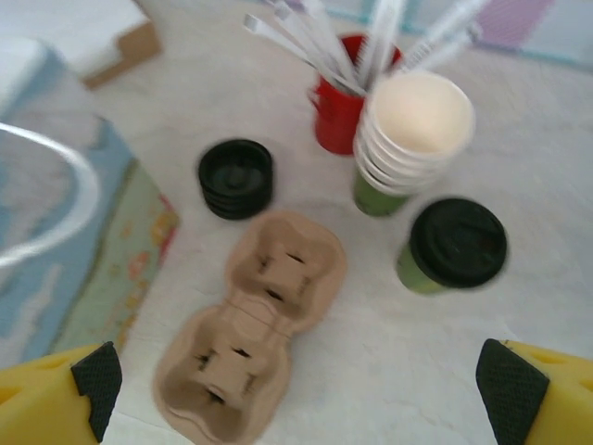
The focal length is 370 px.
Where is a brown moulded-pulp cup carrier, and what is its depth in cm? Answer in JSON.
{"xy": [223, 373], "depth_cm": 34.1}
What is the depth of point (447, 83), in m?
0.317
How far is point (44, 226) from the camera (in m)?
0.231
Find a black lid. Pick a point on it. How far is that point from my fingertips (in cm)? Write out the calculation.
Where the fingertips would meet: pixel (297, 361), depth ≈ 9.3 cm
Black lid: pixel (458, 240), depth ≈ 31.8 cm
Forward = object depth − fingertip depth = 31.8 − 9.3 = 22.5 cm
Right of the fingertips ≈ 14.4 cm
Down from the fingertips ≈ -2.0 cm
Distance = √(forward² + right² + down²) = √(22.5² + 14.4² + (-2.0)²) = 26.8 cm
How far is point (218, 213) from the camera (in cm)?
42.5
